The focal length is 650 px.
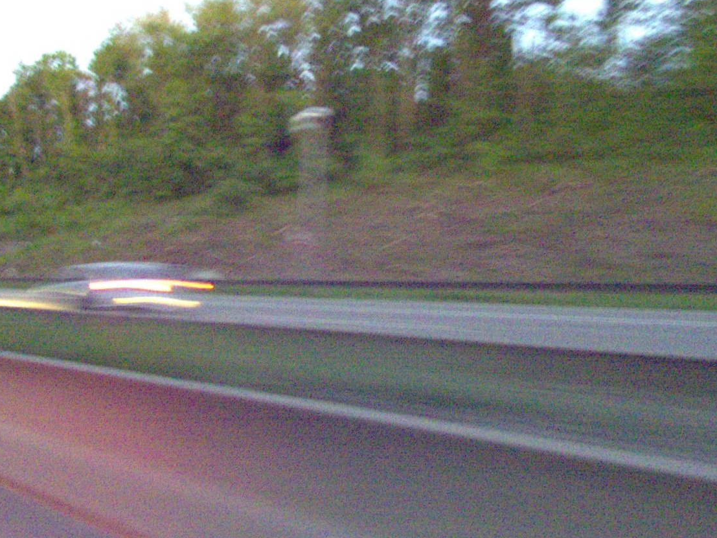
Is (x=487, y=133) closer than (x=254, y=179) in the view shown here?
Yes

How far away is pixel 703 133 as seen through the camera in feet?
153

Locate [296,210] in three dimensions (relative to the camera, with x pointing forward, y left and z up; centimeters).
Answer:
(5388, 522, 480)

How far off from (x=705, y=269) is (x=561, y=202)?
482 inches

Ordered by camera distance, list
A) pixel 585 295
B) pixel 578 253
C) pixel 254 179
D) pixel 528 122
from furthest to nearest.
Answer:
pixel 254 179 > pixel 528 122 > pixel 578 253 > pixel 585 295

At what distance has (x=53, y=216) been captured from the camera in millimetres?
71027

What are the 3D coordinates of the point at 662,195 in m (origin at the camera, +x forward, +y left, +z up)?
(38.32, -16.59, 3.98)

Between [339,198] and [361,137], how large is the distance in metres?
7.44

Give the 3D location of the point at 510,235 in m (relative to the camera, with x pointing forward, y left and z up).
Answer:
(37.73, -8.34, 1.82)

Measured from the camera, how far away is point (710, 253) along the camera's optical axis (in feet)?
101

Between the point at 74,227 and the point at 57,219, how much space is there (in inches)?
137

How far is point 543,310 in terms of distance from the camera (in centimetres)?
1925

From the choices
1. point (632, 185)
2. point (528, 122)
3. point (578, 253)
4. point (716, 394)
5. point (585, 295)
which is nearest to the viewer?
point (716, 394)

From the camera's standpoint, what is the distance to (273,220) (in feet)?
172

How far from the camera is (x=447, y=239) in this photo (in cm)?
3969

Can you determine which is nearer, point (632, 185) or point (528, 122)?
point (632, 185)

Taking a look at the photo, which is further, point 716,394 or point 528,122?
point 528,122

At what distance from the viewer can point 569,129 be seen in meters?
47.2

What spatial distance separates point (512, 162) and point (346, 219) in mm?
13647

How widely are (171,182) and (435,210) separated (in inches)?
1305

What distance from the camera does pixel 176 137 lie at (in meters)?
67.6

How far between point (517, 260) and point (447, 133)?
1997 cm

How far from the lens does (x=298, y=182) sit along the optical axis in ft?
191
